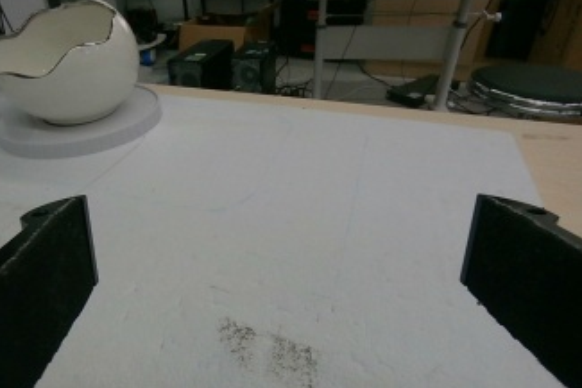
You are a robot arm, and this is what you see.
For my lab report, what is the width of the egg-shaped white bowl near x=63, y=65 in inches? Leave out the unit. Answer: 5.0
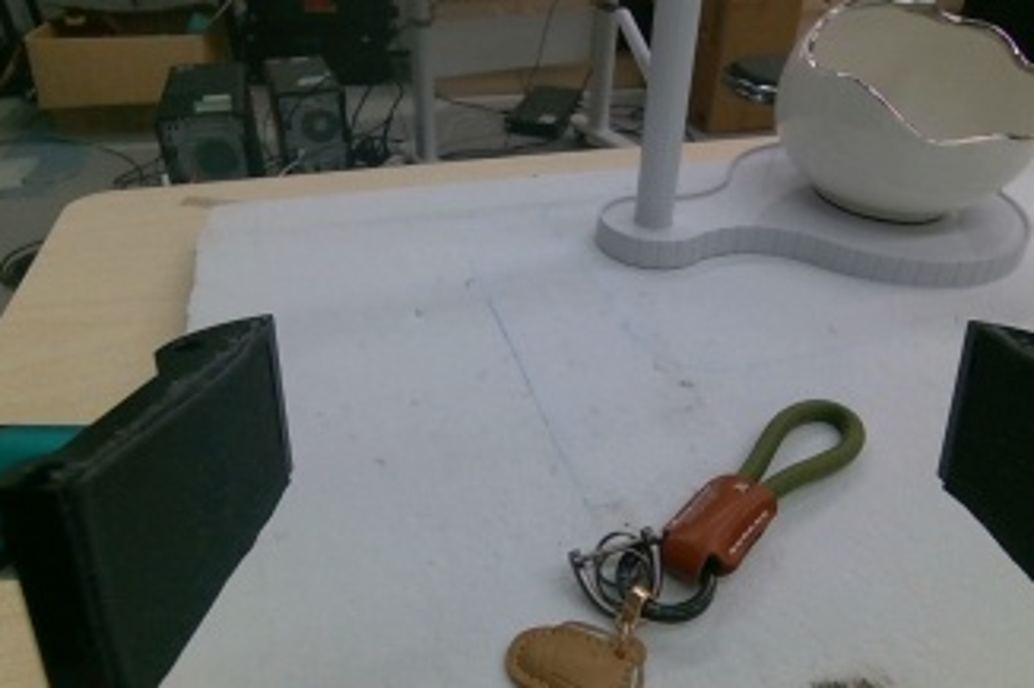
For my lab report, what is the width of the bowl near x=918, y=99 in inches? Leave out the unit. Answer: 4.9
